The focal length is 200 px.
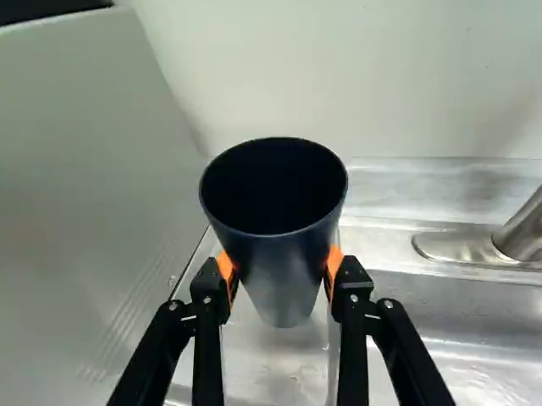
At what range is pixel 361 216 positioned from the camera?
0.389m

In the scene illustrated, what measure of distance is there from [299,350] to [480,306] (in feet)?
1.038

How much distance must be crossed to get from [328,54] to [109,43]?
24.4 centimetres

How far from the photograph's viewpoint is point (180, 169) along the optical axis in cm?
29.9

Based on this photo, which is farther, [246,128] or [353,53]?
[246,128]

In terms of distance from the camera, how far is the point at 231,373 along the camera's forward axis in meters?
0.240

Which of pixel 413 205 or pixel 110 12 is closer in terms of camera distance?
pixel 110 12

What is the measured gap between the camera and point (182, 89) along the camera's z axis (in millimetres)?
334

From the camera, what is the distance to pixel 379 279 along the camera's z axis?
1.076 feet

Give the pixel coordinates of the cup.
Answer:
(279, 271)

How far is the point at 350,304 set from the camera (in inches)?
4.70

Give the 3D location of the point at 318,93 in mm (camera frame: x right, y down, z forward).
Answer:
(57, -175, 299)

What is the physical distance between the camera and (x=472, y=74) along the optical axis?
0.246 metres

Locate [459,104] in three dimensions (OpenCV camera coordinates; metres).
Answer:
(0.247, -0.147, 0.272)

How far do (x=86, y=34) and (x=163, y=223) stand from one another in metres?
0.203

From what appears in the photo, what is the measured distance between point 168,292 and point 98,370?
103mm

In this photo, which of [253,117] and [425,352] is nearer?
[425,352]

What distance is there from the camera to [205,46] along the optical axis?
28.4 centimetres
